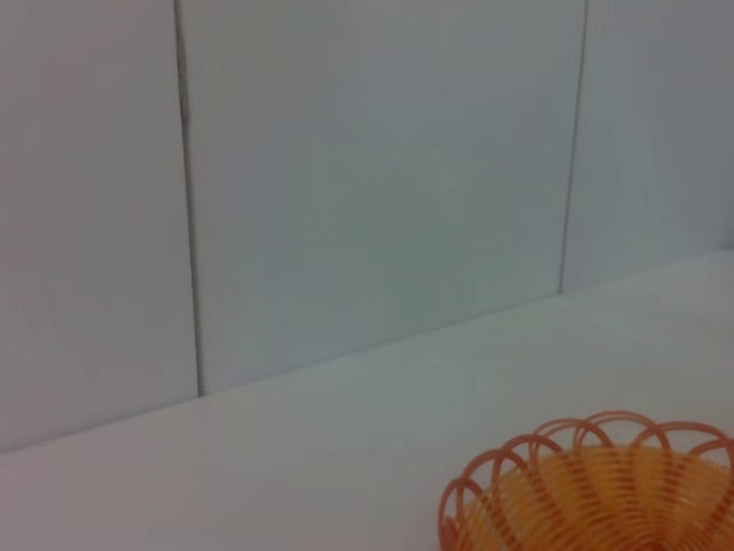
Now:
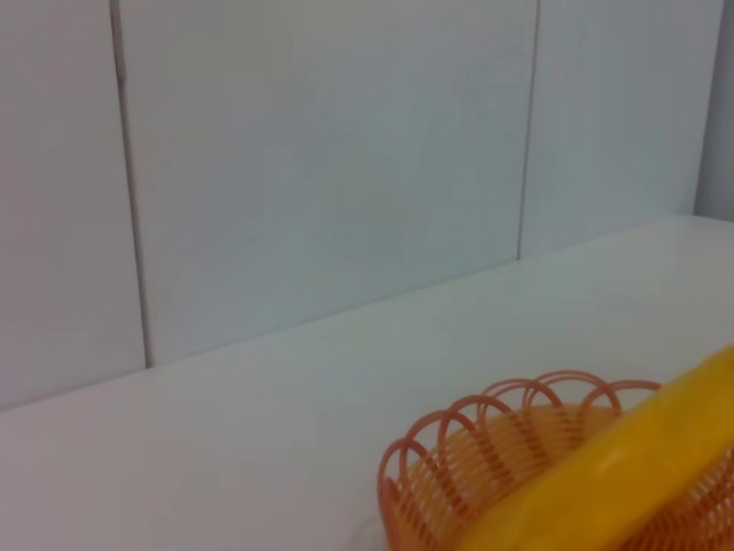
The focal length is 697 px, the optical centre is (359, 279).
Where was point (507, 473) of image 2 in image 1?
[559, 513]
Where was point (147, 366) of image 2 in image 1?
[199, 394]
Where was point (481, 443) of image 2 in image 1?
[533, 483]
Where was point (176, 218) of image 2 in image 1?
[231, 252]
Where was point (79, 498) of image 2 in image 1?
[140, 524]
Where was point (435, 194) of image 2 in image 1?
[478, 229]
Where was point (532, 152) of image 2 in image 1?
[574, 187]
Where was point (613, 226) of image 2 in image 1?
[653, 261]
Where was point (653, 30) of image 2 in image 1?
[695, 68]
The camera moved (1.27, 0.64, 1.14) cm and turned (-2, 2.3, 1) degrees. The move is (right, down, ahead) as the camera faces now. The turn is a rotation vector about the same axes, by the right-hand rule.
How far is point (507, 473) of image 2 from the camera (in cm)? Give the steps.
Match in image 1: (559, 513)
Lens distortion: small
Corrected for the turn = (559, 513) rotated by (2, -2.3, -1) degrees = (531, 481)
Parallax in x = 531 - 507 = 24 px
Pixels from centre = 531 - 359 = 172 px
Depth = (focal length · move right - pixels from centre · move ahead) / parallax = (697 · 1.27 - 172 · 1.14) / 24 = (885.19 - 196.08) / 24 = 689.11 / 24 = 28.7 cm
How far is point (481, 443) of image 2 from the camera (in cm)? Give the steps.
Match in image 1: (533, 483)
Lens distortion: small
Corrected for the turn = (533, 483) rotated by (2, -2.3, -1) degrees = (505, 452)
Parallax in x = 505 - 481 = 24 px
Pixels from centre = 505 - 359 = 146 px
Depth = (focal length · move right - pixels from centre · move ahead) / parallax = (697 · 1.27 - 146 · 1.14) / 24 = (885.19 - 166.44) / 24 = 718.75 / 24 = 29.9 cm
